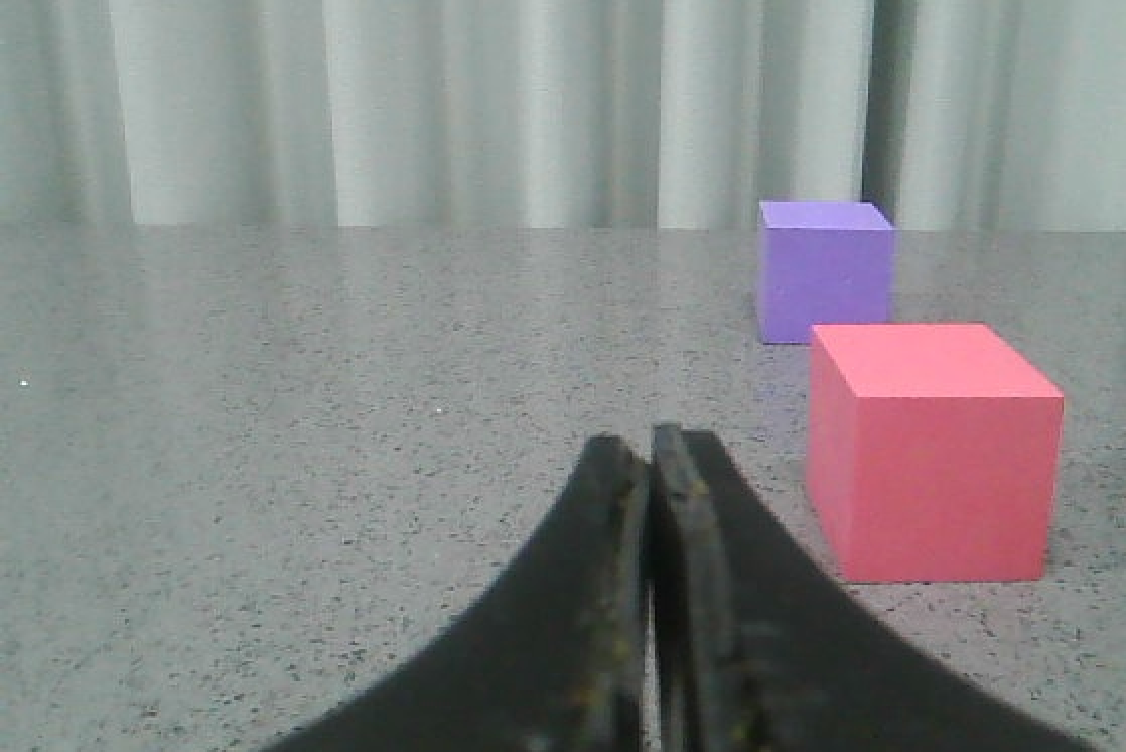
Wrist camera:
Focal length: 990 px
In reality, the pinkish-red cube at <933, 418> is three inches wide.
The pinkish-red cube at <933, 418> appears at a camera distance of eleven inches.
